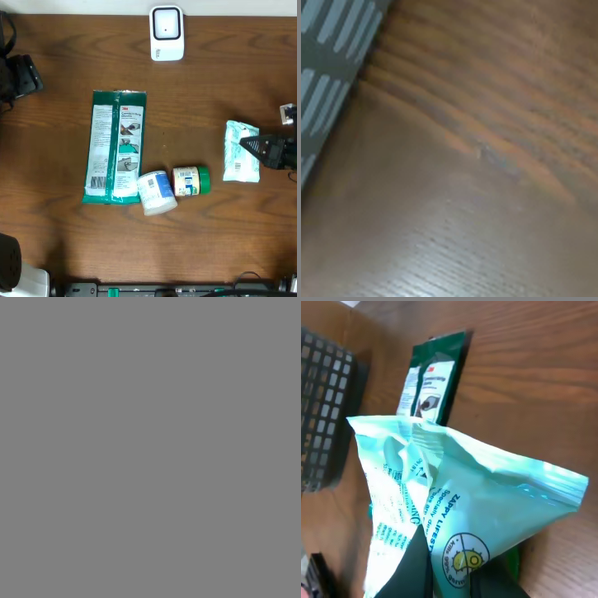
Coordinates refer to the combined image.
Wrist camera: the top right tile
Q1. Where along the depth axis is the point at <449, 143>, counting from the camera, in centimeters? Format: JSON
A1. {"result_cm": 32.7}

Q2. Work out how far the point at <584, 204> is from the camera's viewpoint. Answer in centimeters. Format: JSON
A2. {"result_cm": 31.6}

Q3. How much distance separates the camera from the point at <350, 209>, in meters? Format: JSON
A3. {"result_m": 0.334}

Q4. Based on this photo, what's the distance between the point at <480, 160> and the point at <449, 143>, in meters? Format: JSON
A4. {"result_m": 0.020}

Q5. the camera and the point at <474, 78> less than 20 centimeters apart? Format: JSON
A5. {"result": false}

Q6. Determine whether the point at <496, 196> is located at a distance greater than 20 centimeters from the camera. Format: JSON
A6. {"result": true}

